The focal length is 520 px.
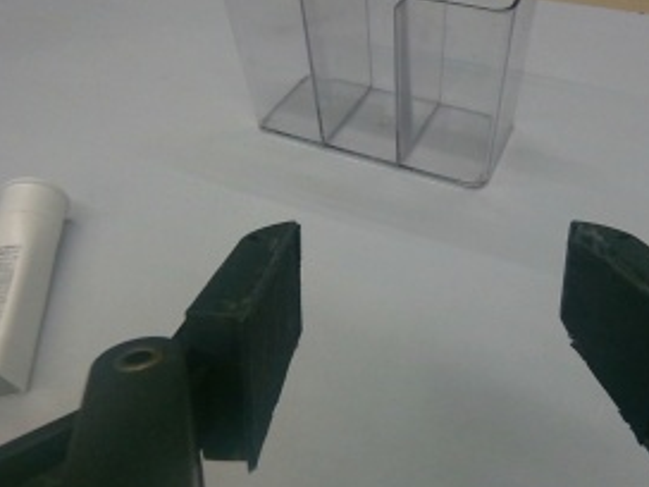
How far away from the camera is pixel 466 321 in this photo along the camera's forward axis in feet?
0.623

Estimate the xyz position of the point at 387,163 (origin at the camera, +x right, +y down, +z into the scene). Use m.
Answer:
(0.032, -0.039, 0.252)

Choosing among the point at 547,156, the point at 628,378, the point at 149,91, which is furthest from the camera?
the point at 149,91

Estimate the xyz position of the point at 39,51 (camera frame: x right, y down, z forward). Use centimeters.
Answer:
(-18.6, -12.7, 36.1)

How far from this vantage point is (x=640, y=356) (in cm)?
7.0

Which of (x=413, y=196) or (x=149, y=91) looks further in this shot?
(x=149, y=91)

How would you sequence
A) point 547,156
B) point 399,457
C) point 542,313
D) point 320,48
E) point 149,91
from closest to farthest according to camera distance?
1. point 399,457
2. point 542,313
3. point 320,48
4. point 547,156
5. point 149,91

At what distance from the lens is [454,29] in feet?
0.600

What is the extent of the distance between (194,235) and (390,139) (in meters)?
0.099

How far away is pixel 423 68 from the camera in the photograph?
0.201m

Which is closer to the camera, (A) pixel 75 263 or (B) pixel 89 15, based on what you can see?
(A) pixel 75 263

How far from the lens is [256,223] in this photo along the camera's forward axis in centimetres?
23.5

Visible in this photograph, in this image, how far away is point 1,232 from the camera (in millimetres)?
216

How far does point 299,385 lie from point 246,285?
4.44 inches

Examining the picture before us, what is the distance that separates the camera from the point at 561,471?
5.99 inches

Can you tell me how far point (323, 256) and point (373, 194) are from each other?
42 millimetres

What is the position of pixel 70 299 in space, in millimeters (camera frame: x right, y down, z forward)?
(-99, 22, 218)

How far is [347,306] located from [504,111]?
4.17 inches

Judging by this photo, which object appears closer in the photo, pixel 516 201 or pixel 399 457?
pixel 399 457

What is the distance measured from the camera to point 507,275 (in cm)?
20.1

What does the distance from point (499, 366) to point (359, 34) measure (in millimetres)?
139

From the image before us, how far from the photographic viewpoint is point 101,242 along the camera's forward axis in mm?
238

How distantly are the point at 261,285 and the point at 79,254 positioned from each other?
183 mm
